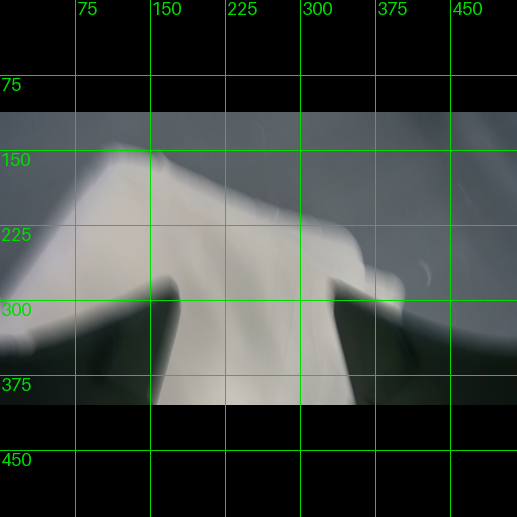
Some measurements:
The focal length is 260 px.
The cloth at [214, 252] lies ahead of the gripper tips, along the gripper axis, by 9.5 centimetres.
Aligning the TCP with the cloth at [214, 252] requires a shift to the left.
